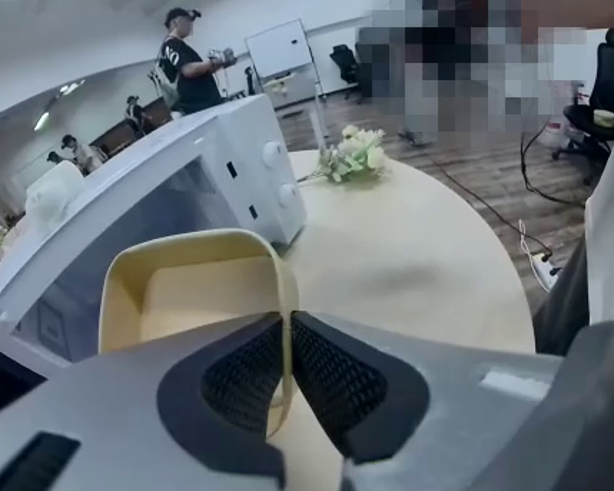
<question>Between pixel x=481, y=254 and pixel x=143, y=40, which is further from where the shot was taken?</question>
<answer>pixel x=143, y=40</answer>
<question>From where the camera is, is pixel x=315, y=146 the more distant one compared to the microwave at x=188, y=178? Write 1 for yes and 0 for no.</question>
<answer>1</answer>
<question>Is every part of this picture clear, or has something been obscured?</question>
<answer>No, a patch at the upper right is hidden by blocky pixelation.</answer>
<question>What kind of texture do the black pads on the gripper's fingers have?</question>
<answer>They have a fine, bumpy grid-like texture.</answer>
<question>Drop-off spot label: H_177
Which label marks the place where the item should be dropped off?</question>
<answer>The drop-off spot is labelled H_177.</answer>
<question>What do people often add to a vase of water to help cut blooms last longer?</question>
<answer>Flower food or a little sugar</answer>
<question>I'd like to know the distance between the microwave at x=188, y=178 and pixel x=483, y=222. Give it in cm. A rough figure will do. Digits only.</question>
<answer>50</answer>
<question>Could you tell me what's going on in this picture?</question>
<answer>A gripper holds a pale yellow, open bin-like item by its edge in front of a white microwave on a round table, with people and office furniture in the room behind.</answer>
